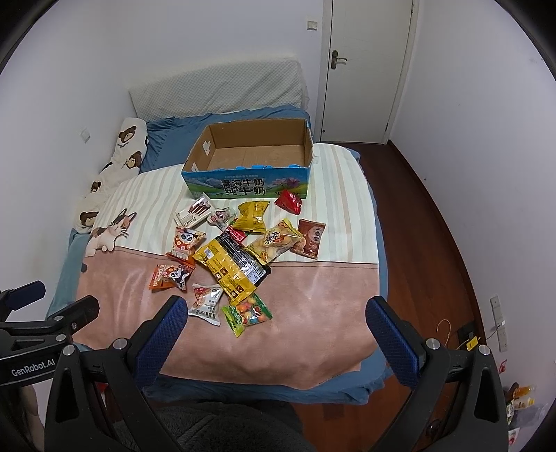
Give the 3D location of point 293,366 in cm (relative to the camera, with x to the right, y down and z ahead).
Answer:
(2.8, 21.2, 30.0)

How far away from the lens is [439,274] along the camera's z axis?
1.116 meters

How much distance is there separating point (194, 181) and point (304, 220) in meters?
0.232

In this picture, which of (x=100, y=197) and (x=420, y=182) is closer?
(x=100, y=197)

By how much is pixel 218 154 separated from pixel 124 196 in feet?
0.928

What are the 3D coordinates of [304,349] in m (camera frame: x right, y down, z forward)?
(0.046, 0.183, 0.308)

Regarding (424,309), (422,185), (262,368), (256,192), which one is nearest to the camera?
(262,368)

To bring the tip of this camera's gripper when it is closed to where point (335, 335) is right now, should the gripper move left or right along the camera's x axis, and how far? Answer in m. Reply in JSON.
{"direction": "right", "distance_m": 0.097}

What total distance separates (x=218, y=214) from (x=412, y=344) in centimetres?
40.9

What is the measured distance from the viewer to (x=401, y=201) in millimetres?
1414

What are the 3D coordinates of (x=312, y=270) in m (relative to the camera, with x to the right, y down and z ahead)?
(0.064, 0.062, 0.372)

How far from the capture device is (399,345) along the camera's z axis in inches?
2.75

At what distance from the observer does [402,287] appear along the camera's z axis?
1.084m

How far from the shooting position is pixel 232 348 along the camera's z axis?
30.8 centimetres

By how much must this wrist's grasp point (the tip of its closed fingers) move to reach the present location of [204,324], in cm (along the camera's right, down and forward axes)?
(-11.9, 11.0, 19.0)

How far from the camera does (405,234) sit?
1268 mm

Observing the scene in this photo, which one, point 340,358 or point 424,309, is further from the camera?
point 424,309

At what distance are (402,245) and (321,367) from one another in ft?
3.945

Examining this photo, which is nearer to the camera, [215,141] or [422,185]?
[215,141]

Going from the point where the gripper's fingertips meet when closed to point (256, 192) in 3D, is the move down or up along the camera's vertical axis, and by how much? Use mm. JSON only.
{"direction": "up", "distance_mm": 122}

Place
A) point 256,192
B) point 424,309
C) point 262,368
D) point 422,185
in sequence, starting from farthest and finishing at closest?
point 422,185 → point 424,309 → point 256,192 → point 262,368

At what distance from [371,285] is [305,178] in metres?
0.225

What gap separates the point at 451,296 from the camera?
1.031m

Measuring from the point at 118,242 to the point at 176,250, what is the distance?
0.587 ft

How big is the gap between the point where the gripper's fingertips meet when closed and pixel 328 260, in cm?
26.5

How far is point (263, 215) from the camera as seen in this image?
417 mm

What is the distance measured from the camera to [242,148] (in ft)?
1.716
